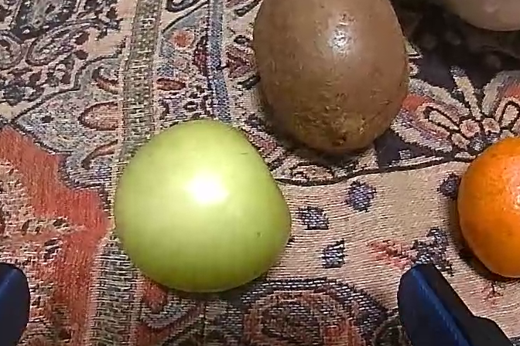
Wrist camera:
width (the green apple at x=200, y=212) (millimeters) = 43
the green apple at x=200, y=212 z distance from camera (millimeters) = 115
